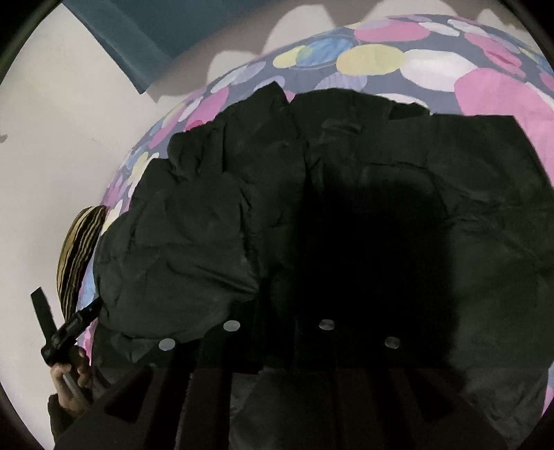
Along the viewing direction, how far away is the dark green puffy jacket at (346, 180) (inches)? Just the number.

5.1

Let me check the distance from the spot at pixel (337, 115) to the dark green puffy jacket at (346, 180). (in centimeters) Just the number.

6.3

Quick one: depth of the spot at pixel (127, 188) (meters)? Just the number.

0.445

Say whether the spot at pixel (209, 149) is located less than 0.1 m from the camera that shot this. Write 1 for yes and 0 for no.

0

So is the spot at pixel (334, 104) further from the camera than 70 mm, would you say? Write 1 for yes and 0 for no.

1

